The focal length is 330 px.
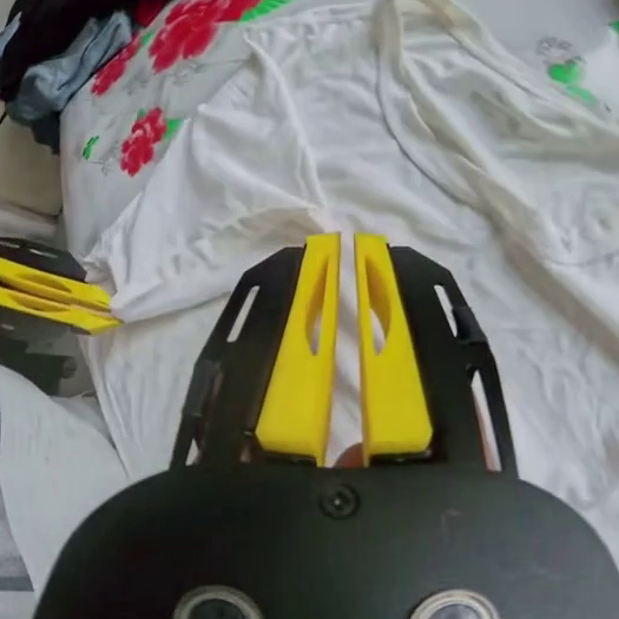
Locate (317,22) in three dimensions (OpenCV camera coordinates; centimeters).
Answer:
(0.5, -28.5, 25.2)

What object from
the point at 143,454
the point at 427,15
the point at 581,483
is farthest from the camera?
the point at 143,454

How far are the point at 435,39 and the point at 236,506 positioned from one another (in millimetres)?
326

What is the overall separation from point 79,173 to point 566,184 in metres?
0.63

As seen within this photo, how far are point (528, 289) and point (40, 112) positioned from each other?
1.07 metres

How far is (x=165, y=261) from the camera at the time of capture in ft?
1.00

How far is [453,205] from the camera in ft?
0.67

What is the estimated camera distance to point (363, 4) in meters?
0.24

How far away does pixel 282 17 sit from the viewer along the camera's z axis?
0.29m

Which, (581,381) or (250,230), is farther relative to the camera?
(250,230)

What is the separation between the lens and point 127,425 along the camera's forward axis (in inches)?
13.08

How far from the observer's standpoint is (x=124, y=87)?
0.42 meters

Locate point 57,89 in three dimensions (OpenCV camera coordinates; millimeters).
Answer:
(-596, -466, 518)

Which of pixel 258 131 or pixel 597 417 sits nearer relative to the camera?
pixel 597 417

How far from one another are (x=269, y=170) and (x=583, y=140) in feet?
0.82

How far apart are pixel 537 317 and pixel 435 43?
0.775ft

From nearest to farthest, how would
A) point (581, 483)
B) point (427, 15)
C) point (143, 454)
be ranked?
point (581, 483) < point (427, 15) < point (143, 454)

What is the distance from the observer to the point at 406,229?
0.711 ft

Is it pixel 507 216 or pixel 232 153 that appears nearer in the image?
pixel 507 216

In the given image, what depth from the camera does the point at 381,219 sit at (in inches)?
8.85

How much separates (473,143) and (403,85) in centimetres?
8.0

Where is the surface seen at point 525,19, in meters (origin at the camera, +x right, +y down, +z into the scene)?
(0.190, -0.242, 0.174)

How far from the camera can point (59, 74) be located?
1.667ft
